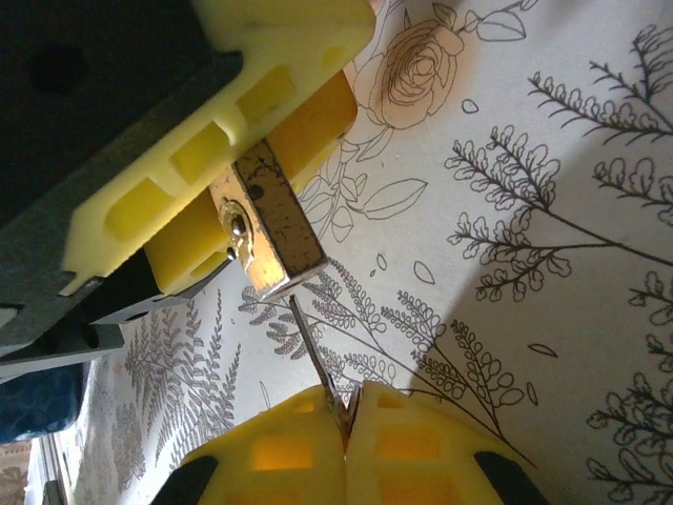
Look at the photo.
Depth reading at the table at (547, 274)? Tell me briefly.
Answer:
Close to 7.2 centimetres.
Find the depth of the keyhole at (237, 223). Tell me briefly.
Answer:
Around 6.7 centimetres.
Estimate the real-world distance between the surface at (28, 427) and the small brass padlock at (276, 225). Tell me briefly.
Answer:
40.1 centimetres or so.
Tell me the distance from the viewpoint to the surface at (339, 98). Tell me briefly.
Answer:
Somewhere near 8.8 centimetres.
